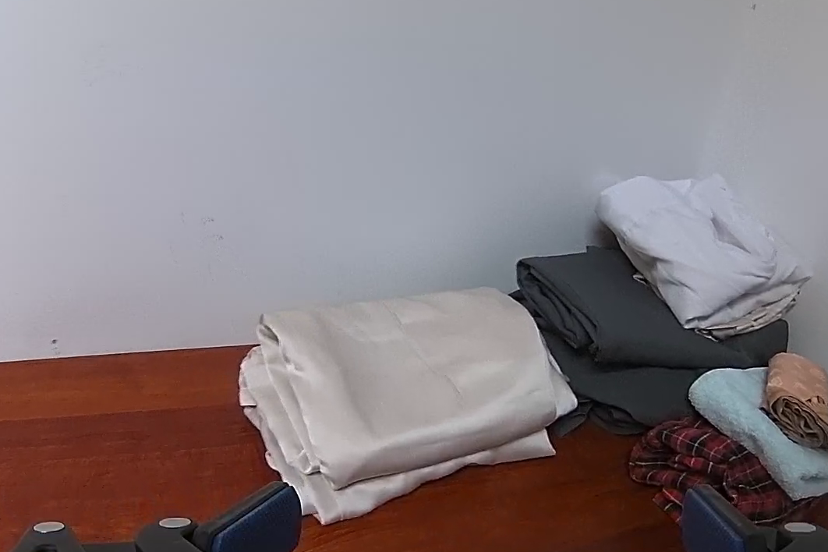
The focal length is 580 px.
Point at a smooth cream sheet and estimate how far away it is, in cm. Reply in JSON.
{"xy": [404, 388], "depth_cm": 50.7}
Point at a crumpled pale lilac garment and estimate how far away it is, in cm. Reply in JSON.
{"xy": [708, 252], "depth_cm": 59.5}
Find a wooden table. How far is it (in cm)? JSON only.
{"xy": [76, 435], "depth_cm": 44.8}
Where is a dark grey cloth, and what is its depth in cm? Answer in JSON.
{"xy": [606, 318], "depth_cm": 55.9}
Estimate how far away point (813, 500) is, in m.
0.530
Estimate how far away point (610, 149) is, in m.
0.699
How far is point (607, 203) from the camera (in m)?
0.666
